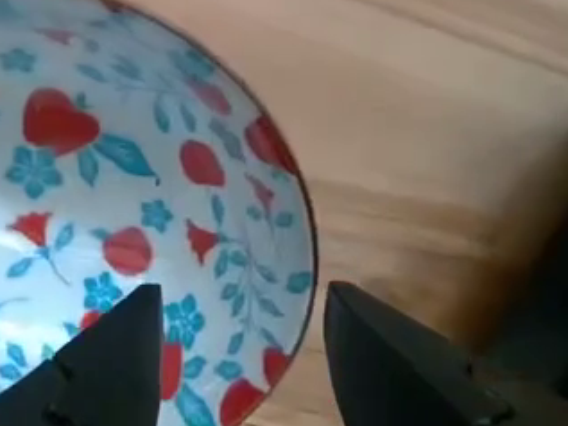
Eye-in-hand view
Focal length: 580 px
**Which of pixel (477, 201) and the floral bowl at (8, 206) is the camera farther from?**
pixel (477, 201)

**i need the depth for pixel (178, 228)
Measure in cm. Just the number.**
17.0

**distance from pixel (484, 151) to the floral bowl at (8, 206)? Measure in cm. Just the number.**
14.2

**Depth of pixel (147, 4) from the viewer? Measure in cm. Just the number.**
15.1

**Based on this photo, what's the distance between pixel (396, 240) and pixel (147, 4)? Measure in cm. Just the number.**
10.5

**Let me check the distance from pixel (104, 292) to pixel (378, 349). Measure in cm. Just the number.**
11.4

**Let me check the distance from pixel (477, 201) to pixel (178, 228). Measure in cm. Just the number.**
9.3

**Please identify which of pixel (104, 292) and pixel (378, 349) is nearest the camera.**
pixel (378, 349)

